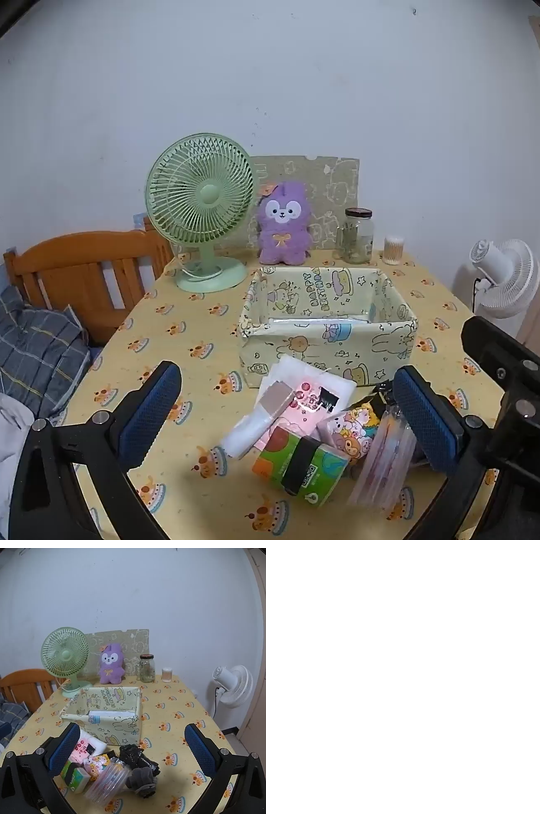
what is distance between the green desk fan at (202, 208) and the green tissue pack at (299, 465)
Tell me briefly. Straight line: 40.3 cm.
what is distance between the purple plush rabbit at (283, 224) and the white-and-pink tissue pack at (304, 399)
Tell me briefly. Straight line: 46.8 cm.
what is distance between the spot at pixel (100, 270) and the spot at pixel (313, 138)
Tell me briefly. Straight line: 80.8 cm.
